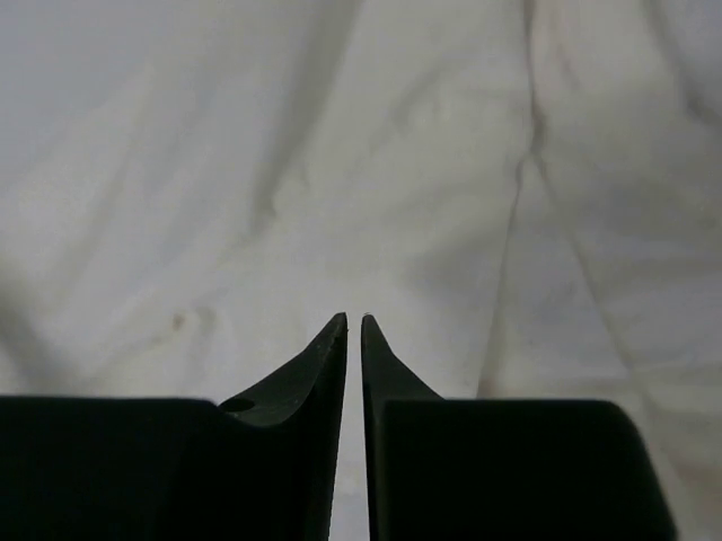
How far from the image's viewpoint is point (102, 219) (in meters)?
0.246

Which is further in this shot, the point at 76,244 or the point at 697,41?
the point at 76,244

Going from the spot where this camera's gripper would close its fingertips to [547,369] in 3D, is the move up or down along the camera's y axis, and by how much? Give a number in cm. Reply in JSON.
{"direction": "down", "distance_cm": 2.2}

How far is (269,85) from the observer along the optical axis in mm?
176

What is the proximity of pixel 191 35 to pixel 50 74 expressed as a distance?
0.317ft

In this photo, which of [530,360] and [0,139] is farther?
[0,139]

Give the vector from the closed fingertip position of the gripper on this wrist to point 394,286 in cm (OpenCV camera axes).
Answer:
(1.6, -1.1, 4.1)

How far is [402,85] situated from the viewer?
0.157 metres

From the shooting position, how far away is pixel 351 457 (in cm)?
4.7

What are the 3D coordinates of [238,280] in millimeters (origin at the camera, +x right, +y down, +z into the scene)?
(-67, 6, 223)

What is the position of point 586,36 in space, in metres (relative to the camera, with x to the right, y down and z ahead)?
(0.064, -0.069, 0.131)

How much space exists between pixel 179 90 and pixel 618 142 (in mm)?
175

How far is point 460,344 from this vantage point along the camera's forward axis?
189 mm

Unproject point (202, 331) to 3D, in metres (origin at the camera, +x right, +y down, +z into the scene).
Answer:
(-0.096, 0.037, 0.250)

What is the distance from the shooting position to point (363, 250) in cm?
18.9

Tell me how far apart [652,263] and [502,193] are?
2.16 inches

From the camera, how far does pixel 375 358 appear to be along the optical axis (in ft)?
0.335

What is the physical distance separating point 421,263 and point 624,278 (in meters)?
0.074

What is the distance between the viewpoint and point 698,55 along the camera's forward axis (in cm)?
12.3

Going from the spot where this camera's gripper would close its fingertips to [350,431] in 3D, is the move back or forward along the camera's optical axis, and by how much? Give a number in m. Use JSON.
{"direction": "back", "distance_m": 0.107}

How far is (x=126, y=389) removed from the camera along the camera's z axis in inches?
12.26

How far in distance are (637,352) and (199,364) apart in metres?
0.227

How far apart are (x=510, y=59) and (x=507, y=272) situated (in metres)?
0.075

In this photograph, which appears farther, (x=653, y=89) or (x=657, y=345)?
(x=657, y=345)

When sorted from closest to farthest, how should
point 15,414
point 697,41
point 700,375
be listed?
point 15,414 → point 697,41 → point 700,375

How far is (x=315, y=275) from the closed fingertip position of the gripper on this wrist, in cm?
6.0

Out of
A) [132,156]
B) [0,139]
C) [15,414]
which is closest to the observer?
[15,414]
